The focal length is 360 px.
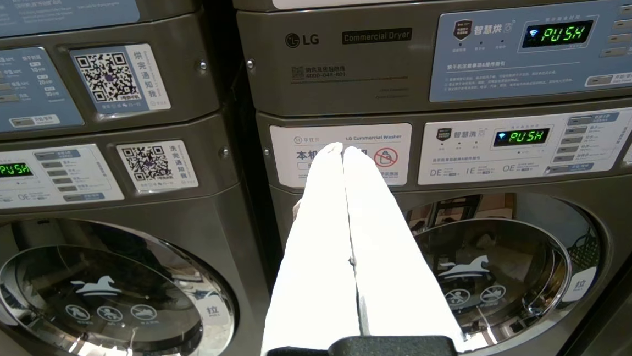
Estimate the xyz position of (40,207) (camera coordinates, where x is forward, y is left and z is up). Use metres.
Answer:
(0.582, 0.455, -0.048)

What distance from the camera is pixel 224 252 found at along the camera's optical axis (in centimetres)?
68.0

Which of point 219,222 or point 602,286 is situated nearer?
point 219,222

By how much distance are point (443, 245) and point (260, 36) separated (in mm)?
483

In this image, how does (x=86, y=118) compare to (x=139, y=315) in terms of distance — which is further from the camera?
(x=139, y=315)

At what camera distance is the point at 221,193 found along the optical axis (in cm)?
59.6

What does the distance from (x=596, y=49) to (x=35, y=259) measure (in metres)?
0.96

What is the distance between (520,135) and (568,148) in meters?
0.08

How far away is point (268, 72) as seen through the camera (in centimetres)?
45.8

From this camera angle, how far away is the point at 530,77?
447 mm

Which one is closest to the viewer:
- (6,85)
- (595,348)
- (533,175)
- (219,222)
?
(6,85)

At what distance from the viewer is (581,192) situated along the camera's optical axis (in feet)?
1.90

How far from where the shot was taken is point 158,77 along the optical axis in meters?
0.46

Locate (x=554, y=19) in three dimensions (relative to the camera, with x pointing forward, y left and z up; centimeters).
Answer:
(40.5, -26.2, 17.4)

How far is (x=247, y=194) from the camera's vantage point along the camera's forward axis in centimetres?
64.2

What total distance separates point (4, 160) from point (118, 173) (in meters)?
0.16

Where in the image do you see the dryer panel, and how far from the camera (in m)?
(539, 50), 0.427 m

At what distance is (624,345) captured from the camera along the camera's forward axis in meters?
0.87
